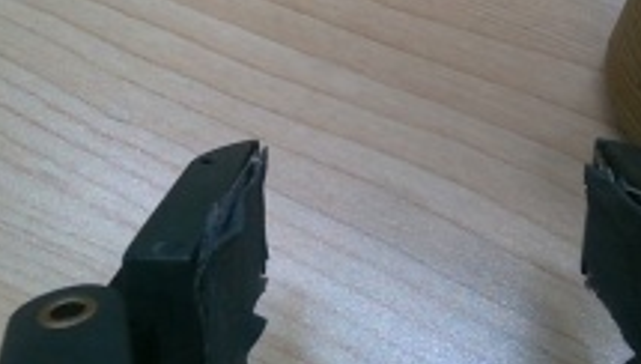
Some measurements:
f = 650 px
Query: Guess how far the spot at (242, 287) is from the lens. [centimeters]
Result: 8.3 centimeters.
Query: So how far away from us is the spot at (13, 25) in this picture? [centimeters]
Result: 16.4 centimeters.
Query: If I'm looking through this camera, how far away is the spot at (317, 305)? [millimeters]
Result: 121 millimeters.
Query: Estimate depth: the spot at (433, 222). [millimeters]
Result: 127 millimeters.
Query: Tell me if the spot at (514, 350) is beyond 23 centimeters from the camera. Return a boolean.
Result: False
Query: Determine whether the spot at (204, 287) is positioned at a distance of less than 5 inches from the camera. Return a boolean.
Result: True
